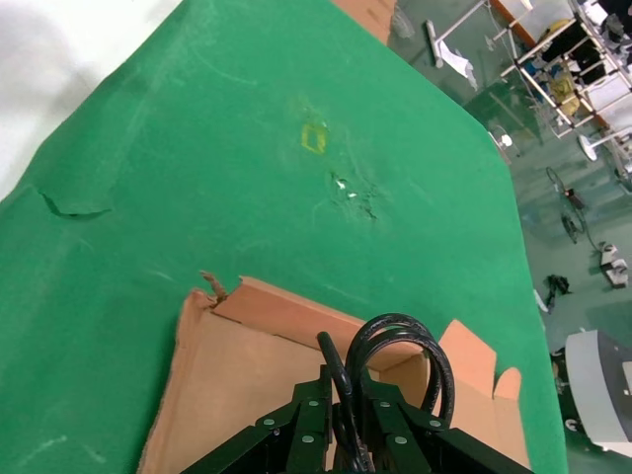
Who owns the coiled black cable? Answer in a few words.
Can't tell from the photo.

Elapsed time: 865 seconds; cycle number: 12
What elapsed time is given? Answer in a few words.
865 seconds

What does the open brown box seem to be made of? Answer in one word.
Cardboard

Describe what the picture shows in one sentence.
A black gripper holds a looped black cable over an open cardboard box on a worn green surface, with equipment and a metal frame on the floor in the background.

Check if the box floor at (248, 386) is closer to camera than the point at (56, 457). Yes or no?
No.

